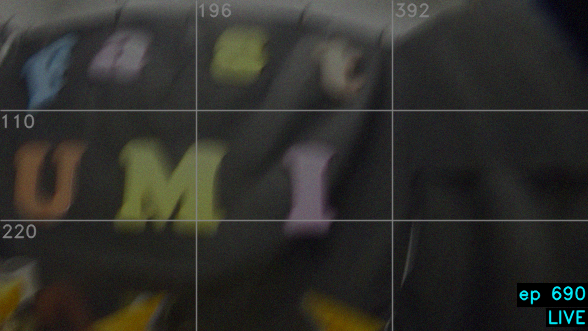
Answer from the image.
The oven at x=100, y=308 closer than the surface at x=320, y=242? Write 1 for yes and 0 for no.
1

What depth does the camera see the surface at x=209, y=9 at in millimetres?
Roughly 949 mm.

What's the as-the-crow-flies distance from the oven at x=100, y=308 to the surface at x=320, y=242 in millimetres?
It's about 667 mm.

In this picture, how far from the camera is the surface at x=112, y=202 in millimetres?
Depth: 653 mm.

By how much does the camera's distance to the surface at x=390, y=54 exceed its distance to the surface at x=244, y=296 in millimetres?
I'd say 392 mm.

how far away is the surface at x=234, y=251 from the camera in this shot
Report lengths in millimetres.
Approximately 726 mm.

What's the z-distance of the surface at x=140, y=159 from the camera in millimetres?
The depth is 722 mm.

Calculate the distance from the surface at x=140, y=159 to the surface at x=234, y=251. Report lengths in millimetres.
roughly 452 mm

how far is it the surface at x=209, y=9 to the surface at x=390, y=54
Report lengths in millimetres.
Around 861 mm, point to point.

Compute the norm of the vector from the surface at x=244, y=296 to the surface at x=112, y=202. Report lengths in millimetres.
Roughly 544 mm.

